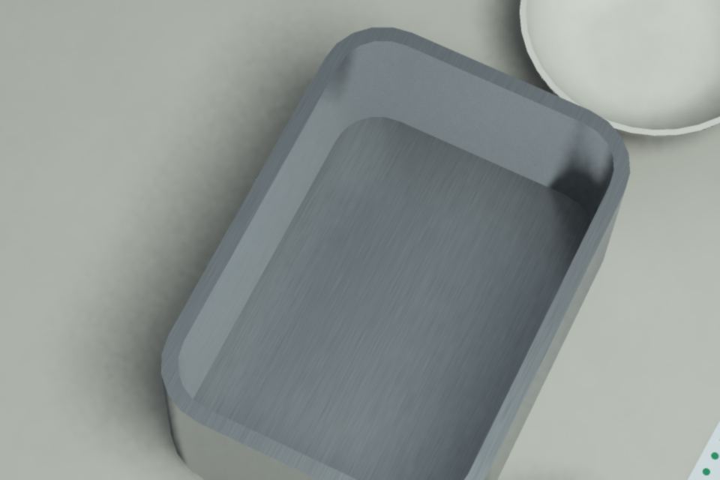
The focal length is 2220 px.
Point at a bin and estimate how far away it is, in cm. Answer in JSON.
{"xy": [394, 274], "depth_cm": 104.5}
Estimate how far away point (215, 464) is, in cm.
97.5
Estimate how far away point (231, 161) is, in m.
1.071
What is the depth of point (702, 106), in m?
1.078
